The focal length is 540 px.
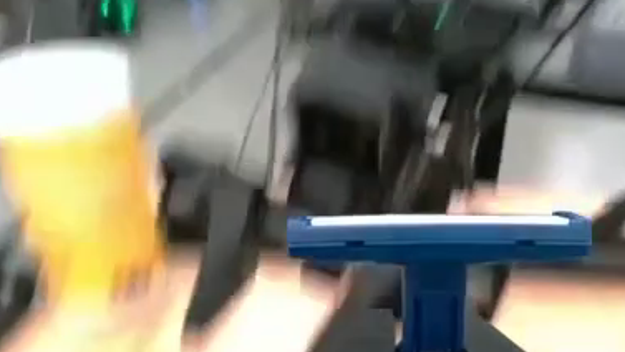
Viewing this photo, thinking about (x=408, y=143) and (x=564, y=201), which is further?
(x=564, y=201)

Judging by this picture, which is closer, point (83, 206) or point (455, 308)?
point (455, 308)

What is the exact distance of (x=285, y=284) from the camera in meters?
0.538

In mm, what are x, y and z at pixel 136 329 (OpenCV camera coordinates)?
(-158, 139, 493)

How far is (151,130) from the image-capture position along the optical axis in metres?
3.078

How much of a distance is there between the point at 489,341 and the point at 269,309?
0.441m

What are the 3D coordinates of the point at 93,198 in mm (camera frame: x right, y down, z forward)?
(-173, 19, 449)

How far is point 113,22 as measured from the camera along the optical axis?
460.5 cm

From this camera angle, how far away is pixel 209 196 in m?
0.251

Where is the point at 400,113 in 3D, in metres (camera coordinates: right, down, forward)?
(0.037, -0.026, 0.226)

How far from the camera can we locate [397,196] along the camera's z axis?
0.253 meters

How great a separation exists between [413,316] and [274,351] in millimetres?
400

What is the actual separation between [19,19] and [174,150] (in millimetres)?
4695

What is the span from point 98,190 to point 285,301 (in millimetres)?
193

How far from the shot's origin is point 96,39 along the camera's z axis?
4.624 m

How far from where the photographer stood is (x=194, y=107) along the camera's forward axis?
335.8cm

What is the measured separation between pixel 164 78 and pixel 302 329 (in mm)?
3550

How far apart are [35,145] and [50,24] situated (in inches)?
178.79

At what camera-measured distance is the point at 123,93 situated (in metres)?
0.460

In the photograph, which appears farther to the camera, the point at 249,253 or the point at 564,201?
the point at 564,201

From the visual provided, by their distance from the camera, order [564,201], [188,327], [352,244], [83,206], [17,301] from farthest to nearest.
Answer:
[564,201] > [17,301] > [83,206] > [188,327] > [352,244]

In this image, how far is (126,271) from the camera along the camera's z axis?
1.608 feet

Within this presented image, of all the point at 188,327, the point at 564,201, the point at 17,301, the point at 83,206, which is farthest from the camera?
the point at 564,201
